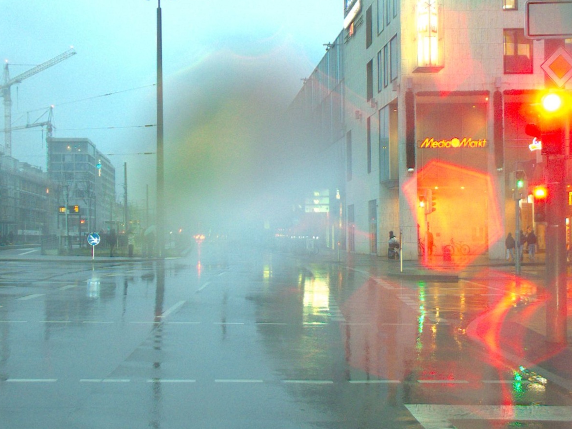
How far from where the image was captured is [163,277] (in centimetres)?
4523

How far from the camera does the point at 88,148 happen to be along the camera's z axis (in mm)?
38746

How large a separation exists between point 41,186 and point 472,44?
30.8 m

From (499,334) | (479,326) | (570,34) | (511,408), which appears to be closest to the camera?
(511,408)

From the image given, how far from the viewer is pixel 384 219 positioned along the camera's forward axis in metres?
51.3

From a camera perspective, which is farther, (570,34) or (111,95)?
(111,95)

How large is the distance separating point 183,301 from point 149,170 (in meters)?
24.1

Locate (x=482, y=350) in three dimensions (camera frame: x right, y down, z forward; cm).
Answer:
(269, 178, 1084)

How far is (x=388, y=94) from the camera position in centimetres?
4882

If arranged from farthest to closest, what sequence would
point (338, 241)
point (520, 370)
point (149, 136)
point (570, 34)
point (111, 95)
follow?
point (338, 241) → point (111, 95) → point (149, 136) → point (570, 34) → point (520, 370)

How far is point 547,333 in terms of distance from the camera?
11514 millimetres

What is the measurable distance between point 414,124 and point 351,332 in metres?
17.2

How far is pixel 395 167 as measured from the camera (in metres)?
48.9

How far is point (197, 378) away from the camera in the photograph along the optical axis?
7971 millimetres

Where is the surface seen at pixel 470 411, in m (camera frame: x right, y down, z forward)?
(1.58, 1.61, 6.74)

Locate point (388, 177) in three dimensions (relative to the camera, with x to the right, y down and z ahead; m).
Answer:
(7.33, -2.50, 56.64)

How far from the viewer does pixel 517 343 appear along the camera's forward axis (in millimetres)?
10716

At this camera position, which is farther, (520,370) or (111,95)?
(111,95)

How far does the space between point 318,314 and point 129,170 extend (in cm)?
2230

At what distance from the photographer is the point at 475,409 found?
6.83 meters

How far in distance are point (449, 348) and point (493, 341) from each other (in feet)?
128

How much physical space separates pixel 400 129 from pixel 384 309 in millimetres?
11786

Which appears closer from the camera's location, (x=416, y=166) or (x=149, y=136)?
(x=149, y=136)
